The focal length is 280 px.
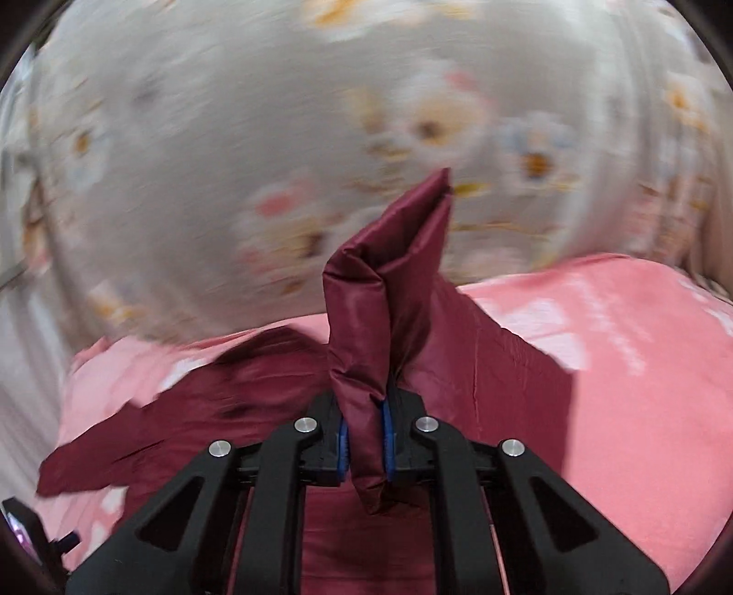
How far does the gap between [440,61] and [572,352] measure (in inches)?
18.48

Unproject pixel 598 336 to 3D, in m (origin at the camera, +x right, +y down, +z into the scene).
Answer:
(0.371, 0.064, 0.335)

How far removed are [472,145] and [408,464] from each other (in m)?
0.45

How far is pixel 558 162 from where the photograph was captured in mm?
373

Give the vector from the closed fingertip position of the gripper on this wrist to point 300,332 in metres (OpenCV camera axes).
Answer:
(-0.102, 0.018, 0.293)

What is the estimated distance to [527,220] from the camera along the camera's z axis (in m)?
0.45

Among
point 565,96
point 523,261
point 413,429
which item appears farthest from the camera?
point 523,261

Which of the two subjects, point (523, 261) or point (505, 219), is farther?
point (523, 261)

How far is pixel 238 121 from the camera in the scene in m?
0.32

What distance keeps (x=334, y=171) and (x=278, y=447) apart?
1.290 ft

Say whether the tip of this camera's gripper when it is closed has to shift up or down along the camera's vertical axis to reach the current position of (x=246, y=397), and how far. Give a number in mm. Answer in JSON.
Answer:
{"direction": "down", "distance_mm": 118}

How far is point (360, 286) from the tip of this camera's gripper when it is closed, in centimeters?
5.8

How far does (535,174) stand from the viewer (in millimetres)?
392

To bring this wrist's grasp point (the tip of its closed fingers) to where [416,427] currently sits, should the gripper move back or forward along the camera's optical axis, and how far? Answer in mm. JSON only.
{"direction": "back", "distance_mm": 54}

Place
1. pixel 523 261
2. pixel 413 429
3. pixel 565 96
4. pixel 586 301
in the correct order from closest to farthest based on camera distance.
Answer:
pixel 413 429
pixel 565 96
pixel 586 301
pixel 523 261

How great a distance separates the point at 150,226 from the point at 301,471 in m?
0.53

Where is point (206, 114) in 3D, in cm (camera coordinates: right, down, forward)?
(-23.3, -26.7, 29.8)

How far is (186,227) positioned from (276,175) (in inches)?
7.50

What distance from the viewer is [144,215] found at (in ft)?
1.25

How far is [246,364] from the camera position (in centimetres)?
44.0

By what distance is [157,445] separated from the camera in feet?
1.00

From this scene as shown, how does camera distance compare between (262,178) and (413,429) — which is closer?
(413,429)

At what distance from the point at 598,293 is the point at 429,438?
54.1 cm

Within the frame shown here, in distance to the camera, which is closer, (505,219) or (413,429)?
(413,429)

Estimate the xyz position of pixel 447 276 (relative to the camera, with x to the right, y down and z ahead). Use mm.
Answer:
(157, -39, 532)

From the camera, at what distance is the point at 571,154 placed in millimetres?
357

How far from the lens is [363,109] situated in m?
0.34
